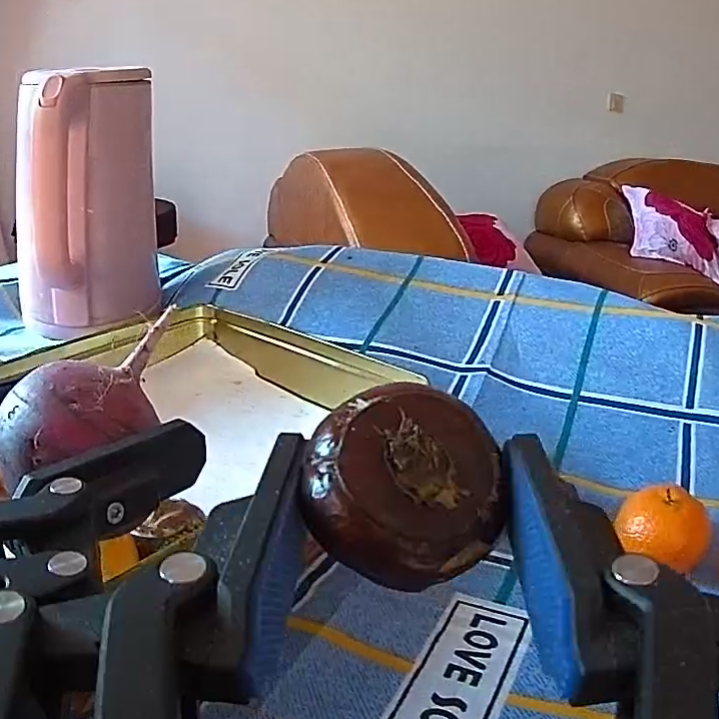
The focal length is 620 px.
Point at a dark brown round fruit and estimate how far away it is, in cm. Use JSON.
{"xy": [404, 486], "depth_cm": 10.2}
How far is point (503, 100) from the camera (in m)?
2.650
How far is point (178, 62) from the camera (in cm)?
228.5
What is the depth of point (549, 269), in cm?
248.5
